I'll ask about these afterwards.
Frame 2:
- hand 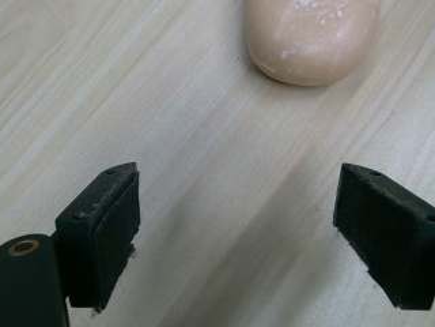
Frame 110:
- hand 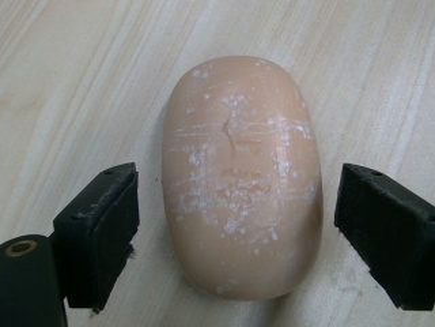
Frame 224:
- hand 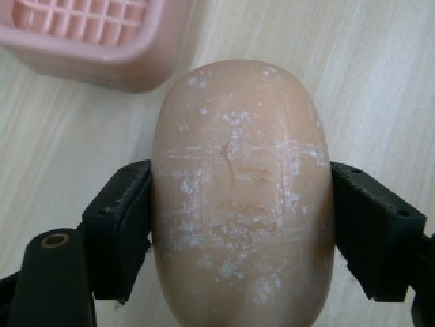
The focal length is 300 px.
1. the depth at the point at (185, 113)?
85 millimetres.
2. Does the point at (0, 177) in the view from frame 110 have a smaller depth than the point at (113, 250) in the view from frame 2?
No.
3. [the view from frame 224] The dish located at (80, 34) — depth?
130 millimetres.
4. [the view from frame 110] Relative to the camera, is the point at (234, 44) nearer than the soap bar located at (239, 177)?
No.
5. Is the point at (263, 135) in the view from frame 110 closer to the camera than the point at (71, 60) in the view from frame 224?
Yes.
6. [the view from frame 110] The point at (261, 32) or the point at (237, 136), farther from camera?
The point at (261, 32).
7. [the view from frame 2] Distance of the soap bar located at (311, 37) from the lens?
117 millimetres.
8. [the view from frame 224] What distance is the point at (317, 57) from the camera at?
150 millimetres.
